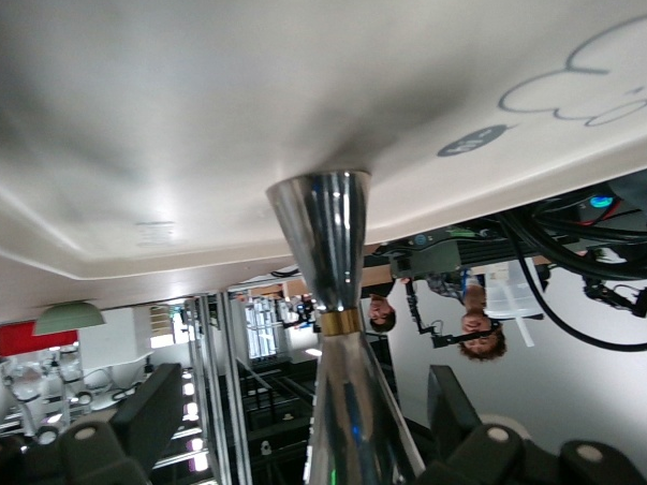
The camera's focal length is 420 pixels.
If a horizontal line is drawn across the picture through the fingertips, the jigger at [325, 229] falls above it.
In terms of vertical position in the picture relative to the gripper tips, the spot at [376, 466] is further down.
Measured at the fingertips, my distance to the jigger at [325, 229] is 0.066m.
